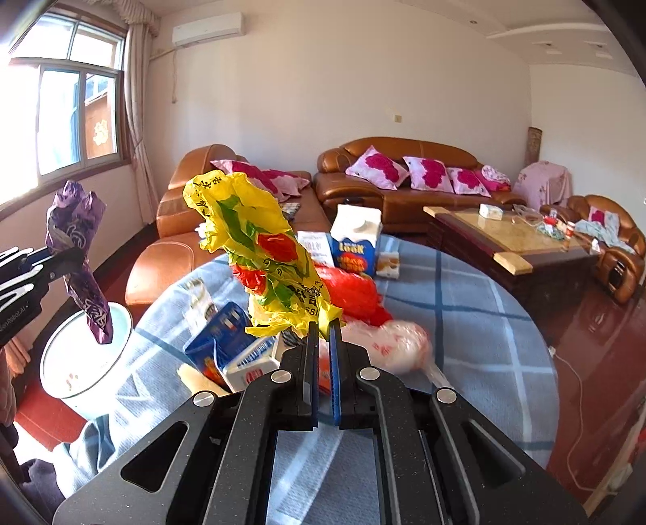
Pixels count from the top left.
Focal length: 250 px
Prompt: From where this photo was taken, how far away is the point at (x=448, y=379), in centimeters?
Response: 21.9 centimeters.

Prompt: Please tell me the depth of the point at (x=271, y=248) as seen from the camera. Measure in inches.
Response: Close to 4.9 inches.

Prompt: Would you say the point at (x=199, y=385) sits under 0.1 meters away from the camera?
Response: No.

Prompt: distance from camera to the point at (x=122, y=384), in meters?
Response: It's about 0.189 meters away.

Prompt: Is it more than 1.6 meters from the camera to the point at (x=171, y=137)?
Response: Yes.

